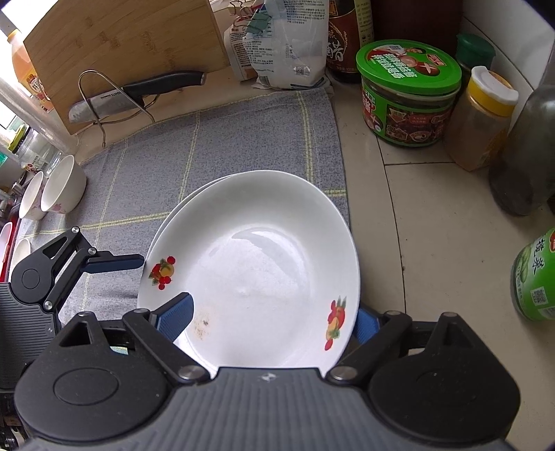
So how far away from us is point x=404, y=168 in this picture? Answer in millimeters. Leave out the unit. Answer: 217
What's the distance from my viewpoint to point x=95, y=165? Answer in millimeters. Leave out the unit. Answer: 378
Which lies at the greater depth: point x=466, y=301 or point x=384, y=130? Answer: point x=384, y=130
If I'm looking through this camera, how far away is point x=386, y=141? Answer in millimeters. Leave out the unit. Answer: 232
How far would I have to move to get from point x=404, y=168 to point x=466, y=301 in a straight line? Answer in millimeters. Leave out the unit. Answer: 135
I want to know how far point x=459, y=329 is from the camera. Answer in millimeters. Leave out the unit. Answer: 68
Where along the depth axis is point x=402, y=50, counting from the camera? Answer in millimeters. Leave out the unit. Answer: 175
